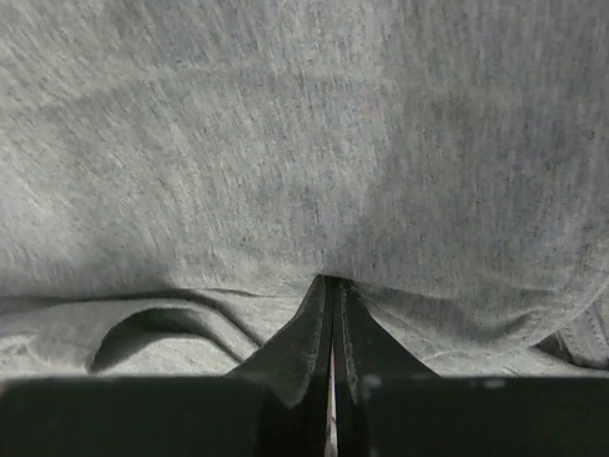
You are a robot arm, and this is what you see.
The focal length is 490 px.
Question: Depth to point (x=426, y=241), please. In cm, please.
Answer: 13.0

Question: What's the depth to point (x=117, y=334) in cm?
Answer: 17.3

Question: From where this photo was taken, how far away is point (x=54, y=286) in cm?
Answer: 17.2

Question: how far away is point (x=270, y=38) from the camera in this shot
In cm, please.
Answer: 10.7

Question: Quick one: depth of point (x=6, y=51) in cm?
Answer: 11.8

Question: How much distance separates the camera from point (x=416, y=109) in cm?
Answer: 11.1

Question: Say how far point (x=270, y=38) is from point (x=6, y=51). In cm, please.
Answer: 6.4

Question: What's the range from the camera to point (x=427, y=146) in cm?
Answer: 11.6

